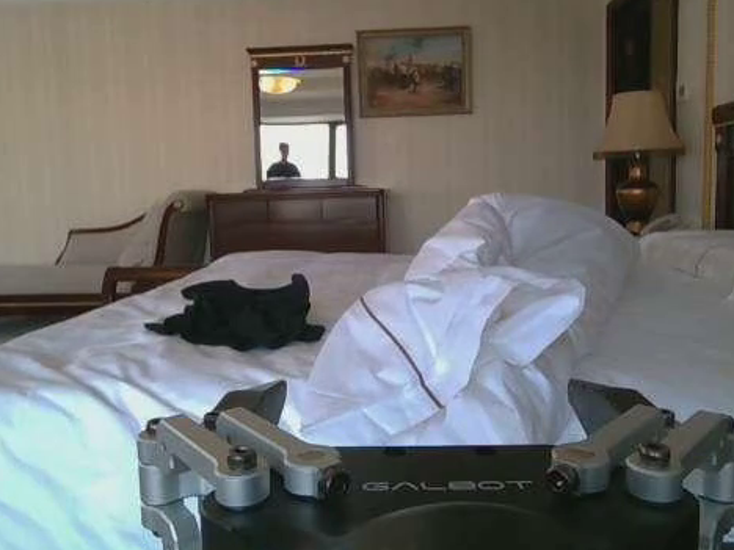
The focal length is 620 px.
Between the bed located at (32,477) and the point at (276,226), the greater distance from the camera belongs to the point at (276,226).
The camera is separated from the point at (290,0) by 4.3 m.
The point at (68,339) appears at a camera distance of 1.2 m.
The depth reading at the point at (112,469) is 0.9 m.
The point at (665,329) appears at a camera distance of 1.3 m.
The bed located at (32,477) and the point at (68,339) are 0.4 m apart.
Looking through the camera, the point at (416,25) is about 4.2 m away.
